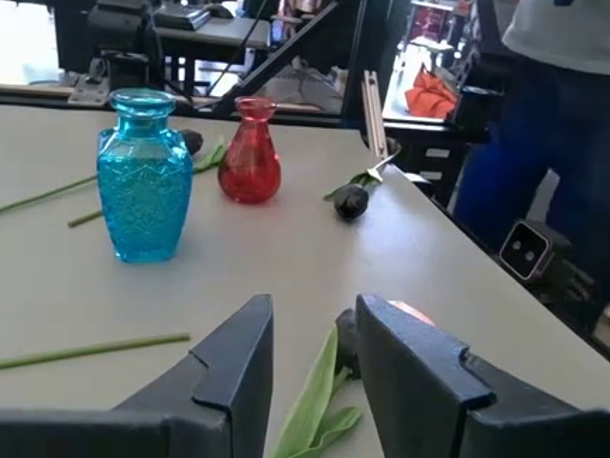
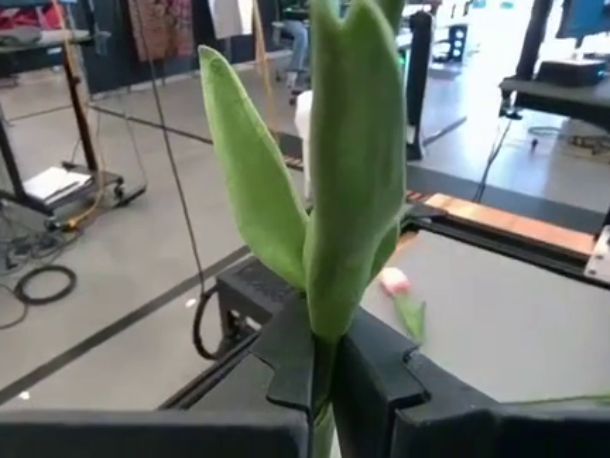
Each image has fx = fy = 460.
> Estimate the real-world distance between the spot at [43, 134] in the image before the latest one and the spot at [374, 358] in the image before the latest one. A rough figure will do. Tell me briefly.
approx 24 inches
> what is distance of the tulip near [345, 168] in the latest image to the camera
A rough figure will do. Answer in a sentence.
The camera is 3 inches from the tulip near [345, 168] in the latest image.
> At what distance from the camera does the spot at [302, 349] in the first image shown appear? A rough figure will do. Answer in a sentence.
The spot at [302, 349] in the first image shown sits about 12 inches away.
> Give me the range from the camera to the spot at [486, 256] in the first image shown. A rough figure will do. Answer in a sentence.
Its depth is about 18 inches.
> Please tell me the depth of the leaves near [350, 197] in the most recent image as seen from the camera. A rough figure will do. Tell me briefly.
Around 3 inches.
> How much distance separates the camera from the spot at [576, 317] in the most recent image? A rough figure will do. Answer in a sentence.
I'd say 26 inches.
